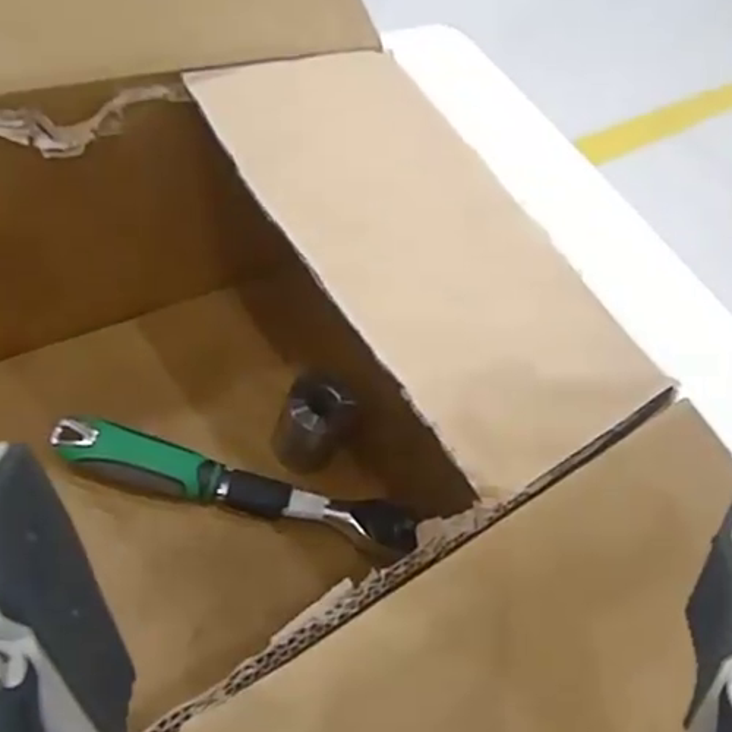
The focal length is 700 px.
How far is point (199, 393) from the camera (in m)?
0.410
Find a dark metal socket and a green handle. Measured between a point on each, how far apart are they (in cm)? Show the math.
Dark metal socket: at (318, 419), depth ≈ 37.5 cm
Green handle: at (138, 461), depth ≈ 35.0 cm
Gap across the image ≈ 9.1 cm
Depth gap = 37.5 - 35.0 = 2.5 cm
Total distance = √(gap across the image² + depth gap²) = √(9.1² + 2.5²) = 9.4 cm
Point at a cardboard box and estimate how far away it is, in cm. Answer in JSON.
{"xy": [21, 278], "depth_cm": 33.3}
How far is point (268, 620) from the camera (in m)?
0.358
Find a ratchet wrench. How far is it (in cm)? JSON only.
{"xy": [226, 483], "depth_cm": 36.8}
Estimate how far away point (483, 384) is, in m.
0.285
